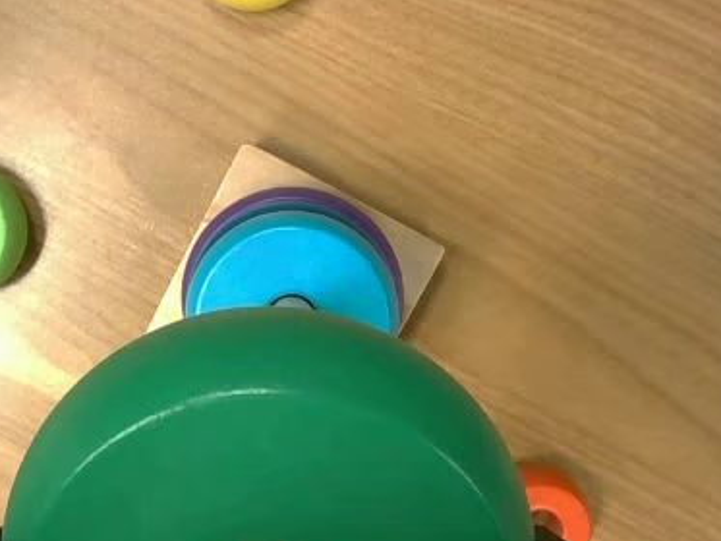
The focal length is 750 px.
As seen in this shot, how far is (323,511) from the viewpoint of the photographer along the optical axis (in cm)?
7.3

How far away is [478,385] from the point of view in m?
0.307

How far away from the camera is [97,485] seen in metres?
0.070

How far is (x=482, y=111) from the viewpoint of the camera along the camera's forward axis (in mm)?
295

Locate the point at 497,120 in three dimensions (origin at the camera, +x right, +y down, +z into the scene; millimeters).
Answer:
(51, -57, 296)

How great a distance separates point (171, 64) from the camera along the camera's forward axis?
284mm

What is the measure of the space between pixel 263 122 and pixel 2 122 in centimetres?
10.2

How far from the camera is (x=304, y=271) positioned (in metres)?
0.214

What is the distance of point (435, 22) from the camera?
290 millimetres

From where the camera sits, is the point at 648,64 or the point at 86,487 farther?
the point at 648,64

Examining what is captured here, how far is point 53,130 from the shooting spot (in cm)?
28.2

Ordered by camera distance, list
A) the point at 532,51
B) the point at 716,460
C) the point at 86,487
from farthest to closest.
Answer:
1. the point at 716,460
2. the point at 532,51
3. the point at 86,487

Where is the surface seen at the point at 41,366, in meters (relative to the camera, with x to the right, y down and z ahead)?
(-0.130, 0.039, 0.291)

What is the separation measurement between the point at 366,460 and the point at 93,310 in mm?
243

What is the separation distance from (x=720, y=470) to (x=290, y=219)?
21.5cm

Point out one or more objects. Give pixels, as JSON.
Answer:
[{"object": "peg", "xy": [294, 300]}]

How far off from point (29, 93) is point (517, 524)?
26.5 cm

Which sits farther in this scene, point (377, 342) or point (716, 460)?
point (716, 460)
